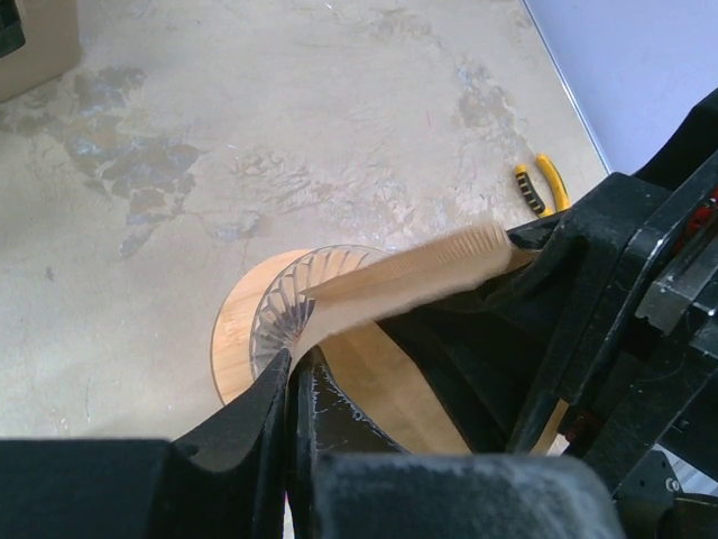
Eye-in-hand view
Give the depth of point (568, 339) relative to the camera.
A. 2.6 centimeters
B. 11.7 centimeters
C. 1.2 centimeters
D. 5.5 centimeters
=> B
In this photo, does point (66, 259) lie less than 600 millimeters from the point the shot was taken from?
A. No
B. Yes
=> B
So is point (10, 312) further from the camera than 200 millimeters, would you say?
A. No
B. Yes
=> B
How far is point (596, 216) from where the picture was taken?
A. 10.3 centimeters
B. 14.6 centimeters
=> A
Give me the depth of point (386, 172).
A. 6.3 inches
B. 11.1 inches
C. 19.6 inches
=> C
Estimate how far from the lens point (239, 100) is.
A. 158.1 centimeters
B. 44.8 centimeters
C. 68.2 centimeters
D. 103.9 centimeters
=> B
